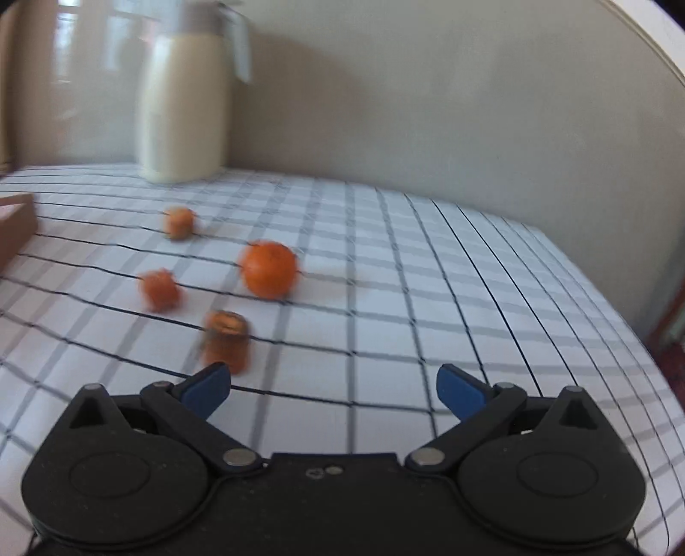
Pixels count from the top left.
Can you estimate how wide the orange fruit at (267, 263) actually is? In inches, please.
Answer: ~1.6 in.
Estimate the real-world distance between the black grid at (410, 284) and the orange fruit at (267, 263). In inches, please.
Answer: ~5.2 in.
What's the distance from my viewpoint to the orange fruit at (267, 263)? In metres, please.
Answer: ~0.212 m.
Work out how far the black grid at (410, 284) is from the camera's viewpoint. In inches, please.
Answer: ~11.1 in.
